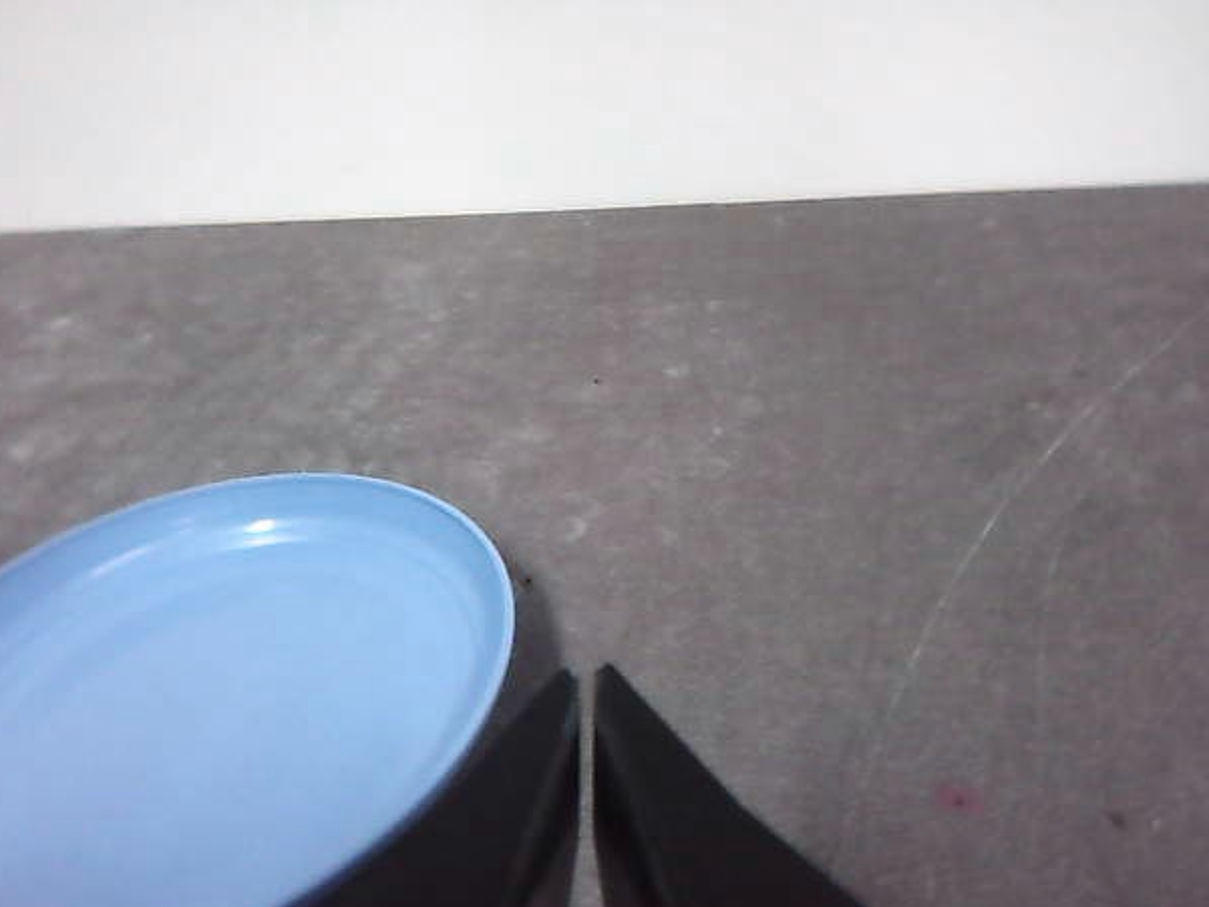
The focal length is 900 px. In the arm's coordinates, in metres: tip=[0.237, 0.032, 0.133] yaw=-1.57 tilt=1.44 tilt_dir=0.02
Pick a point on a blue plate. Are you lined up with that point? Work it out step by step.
Blue plate: pixel (206, 692)
Where the gripper would land if lowered straight down: below the image
Offset right in the image: about -0.140 m
Offset up in the image: about 0.134 m
Image right, in the arm's axes = (cos(yaw), sin(yaw)) = (cos(-1.57), sin(-1.57)) = (0.001, -1.000)
Image up, in the arm's axes = (-sin(yaw), cos(yaw)) = (1.000, 0.001)
Move = offset right * image right + offset up * image up = -0.140 * (0.001, -1.000) + 0.134 * (1.000, 0.001) = (0.134, 0.140) m
New position = tip + move = (0.237, 0.032) + (0.134, 0.140) = (0.371, 0.172) m
Distance to move = sqrt(0.134^2 + 0.140^2) = 0.194 m
Lined up (within 0.02 m)? 0.194 >= 0.02, so no
